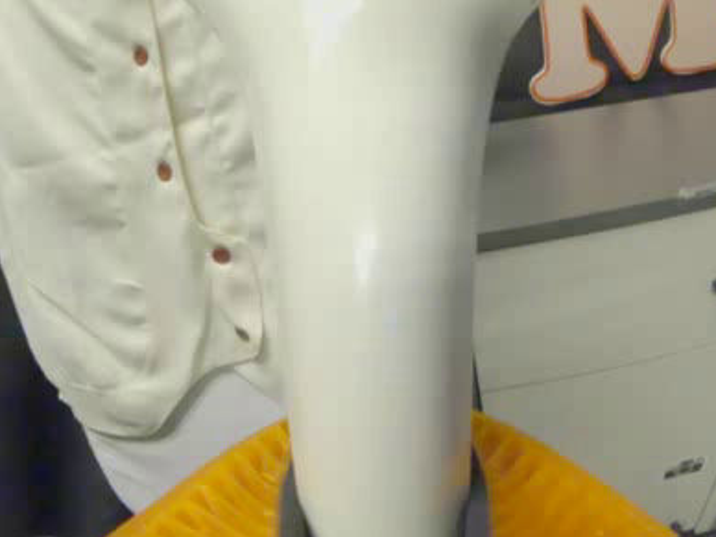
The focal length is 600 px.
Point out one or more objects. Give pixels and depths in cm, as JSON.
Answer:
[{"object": "garment steamer", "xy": [373, 220], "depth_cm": 9.3}, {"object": "shirt", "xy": [87, 128], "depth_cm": 44.8}]

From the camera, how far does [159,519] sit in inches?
3.89

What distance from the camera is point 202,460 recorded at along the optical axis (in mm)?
545

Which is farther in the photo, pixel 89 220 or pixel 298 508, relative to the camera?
pixel 89 220

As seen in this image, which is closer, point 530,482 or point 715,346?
point 530,482

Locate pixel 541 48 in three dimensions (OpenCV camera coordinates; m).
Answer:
(0.248, -0.334, 0.736)

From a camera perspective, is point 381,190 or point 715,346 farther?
point 715,346

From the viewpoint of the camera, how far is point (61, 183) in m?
0.468

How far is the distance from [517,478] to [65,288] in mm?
492

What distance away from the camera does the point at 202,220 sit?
18.14 inches

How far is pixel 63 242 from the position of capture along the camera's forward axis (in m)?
0.489

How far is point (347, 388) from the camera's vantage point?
0.321ft

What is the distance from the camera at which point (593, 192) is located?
16.87 inches

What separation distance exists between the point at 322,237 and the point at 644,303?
15.91 inches

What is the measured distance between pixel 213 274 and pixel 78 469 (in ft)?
1.598

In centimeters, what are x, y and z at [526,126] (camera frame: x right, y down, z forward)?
(19.1, -18.1, 64.5)

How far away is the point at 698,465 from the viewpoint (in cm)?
53.5

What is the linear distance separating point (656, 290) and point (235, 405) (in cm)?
36.4
